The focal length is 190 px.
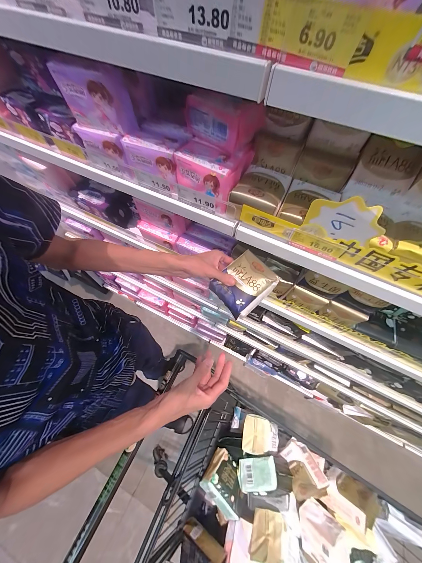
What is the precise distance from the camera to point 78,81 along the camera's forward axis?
0.313 metres

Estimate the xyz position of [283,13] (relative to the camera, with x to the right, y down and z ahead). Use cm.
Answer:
(6.4, -23.4, 16.5)

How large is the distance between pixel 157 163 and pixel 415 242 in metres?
0.465

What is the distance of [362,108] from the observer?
0.567 ft

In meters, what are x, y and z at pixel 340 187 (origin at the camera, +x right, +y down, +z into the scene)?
(0.235, -0.171, 0.343)

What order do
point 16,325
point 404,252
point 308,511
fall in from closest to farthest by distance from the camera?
point 16,325 → point 404,252 → point 308,511

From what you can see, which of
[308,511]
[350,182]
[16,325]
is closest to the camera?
[16,325]

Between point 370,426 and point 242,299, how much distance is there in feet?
4.231

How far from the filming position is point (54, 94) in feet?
1.507

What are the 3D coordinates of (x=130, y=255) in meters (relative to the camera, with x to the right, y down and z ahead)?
(-0.167, -0.054, 0.392)

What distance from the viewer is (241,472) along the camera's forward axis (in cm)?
53.6

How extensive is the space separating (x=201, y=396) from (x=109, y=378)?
218 millimetres

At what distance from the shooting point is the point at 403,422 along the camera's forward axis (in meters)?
0.835

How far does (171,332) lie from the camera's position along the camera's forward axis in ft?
4.504

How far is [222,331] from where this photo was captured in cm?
105.0

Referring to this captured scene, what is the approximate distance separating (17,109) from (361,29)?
0.686 metres

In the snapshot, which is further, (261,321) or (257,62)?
(261,321)

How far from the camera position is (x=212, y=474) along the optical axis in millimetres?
531

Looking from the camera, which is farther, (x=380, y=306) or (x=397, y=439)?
(x=397, y=439)

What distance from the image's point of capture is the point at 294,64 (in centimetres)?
18.4

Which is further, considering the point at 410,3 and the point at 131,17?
the point at 131,17

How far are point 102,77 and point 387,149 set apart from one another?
467 millimetres

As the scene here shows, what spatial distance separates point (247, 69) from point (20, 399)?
0.436m
